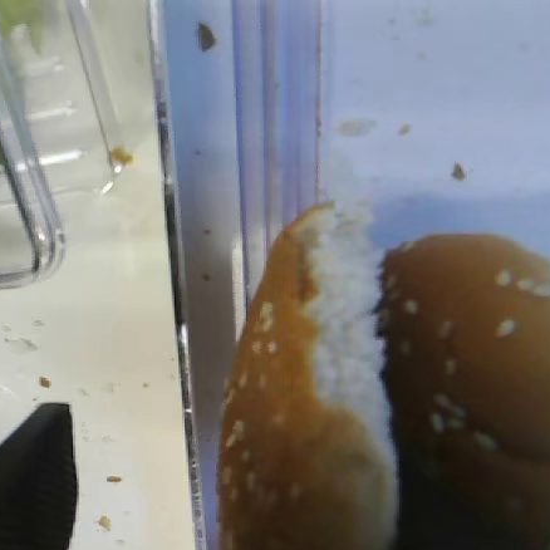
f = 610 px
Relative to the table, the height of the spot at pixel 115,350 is 0.0 cm.
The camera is 15.0 cm above the table.
